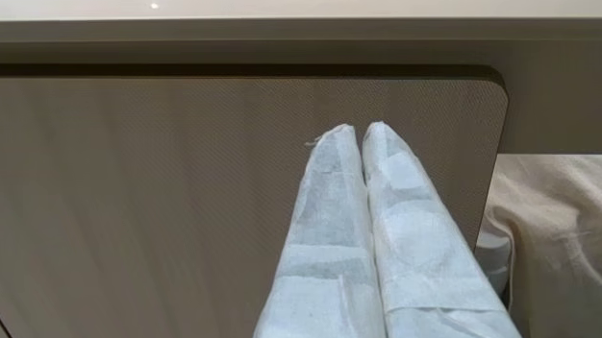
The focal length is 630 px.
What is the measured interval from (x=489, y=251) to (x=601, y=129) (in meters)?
0.257

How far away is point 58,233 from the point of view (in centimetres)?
47.7

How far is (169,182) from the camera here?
1.417ft

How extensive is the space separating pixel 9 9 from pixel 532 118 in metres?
0.324

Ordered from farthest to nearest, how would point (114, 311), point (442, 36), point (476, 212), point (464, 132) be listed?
point (114, 311) > point (476, 212) > point (464, 132) > point (442, 36)

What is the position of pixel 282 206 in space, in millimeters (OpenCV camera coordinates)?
(-12, 27, 440)

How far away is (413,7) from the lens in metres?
0.352

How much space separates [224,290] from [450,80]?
25.9cm

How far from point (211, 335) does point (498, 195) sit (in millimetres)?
331

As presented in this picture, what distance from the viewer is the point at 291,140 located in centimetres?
40.0

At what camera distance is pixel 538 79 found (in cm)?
37.0

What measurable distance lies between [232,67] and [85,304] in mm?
282

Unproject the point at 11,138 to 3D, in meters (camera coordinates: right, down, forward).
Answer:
(-0.191, -0.020, 0.415)

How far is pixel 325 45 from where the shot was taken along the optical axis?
1.187 ft

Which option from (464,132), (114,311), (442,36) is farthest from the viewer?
(114,311)

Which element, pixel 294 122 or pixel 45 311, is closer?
pixel 294 122

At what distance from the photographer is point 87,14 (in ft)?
1.179

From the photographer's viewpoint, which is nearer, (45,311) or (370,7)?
(370,7)

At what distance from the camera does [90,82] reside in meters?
0.379

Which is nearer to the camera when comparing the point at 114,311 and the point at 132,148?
the point at 132,148

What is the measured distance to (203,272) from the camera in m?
0.496

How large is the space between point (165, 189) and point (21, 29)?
13.8 cm

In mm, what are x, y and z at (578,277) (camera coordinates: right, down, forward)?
(293, 115, 651)
